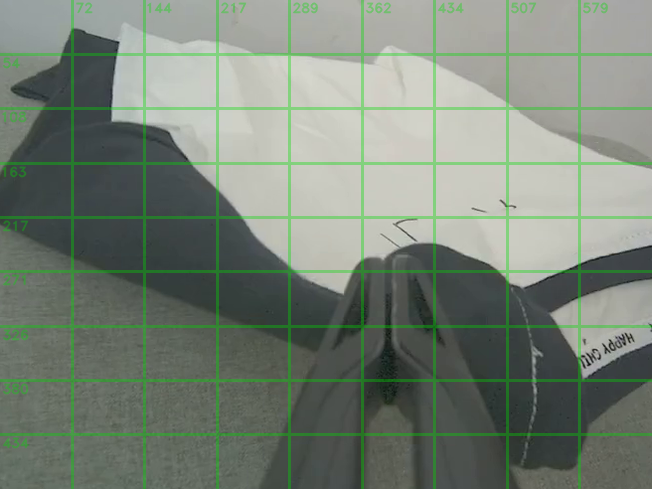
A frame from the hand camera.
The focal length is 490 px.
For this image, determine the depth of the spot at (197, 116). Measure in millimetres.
Looks like 316 mm.
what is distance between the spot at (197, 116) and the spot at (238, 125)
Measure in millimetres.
I get 25 mm.
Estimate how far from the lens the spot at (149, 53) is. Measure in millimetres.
Looks like 340 mm.
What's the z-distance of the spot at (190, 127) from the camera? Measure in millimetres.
Around 304 mm.
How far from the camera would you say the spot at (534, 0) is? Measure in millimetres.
It's about 542 mm away.
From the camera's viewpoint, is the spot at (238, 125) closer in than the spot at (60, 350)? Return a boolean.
False
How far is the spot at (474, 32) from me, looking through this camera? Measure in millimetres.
Maybe 561 mm.
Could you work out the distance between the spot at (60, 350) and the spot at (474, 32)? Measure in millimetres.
Approximately 541 mm.
